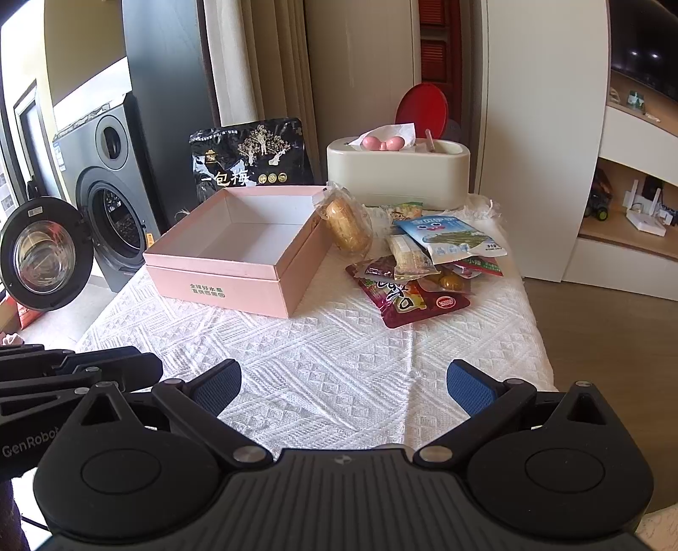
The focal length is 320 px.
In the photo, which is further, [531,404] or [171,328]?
[171,328]

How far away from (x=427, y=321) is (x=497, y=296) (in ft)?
0.31

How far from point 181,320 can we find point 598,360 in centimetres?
121.9

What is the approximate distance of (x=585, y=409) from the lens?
6.6 cm

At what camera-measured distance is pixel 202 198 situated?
56.4 cm

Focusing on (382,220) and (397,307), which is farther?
(382,220)

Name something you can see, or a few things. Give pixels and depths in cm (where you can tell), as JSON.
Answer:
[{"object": "desk", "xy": [339, 373], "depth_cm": 26.6}, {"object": "empty pink box", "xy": [237, 254]}]

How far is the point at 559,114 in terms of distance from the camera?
0.73m

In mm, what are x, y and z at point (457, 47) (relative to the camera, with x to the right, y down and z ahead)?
(442, -935, 895)

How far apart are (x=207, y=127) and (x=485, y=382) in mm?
736

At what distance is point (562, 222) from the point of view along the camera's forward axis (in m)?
0.96

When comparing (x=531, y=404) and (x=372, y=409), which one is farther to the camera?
(x=372, y=409)

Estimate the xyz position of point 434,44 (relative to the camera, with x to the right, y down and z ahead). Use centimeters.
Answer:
(35.6, -94.8, 91.5)

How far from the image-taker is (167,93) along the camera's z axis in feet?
1.88

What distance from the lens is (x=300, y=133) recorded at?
1.565 feet

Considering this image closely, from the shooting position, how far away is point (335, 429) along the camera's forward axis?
22.3 cm

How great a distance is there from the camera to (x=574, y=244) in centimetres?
98.9

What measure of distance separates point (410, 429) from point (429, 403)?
28 mm
